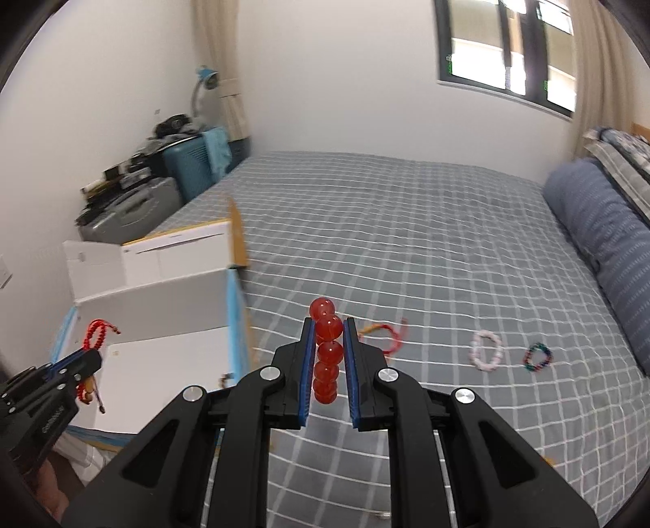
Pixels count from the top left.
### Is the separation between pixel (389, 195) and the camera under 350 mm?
No

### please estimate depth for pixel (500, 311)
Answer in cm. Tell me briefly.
The range from the camera to pixel (500, 311) is 40.4 cm.

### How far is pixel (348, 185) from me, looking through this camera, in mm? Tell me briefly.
In this image, the depth of pixel (348, 185) is roughly 917 mm.

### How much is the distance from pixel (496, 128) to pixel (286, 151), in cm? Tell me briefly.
distance from pixel (496, 128) to pixel (286, 151) is roughly 105.0 cm

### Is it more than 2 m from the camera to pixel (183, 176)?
No

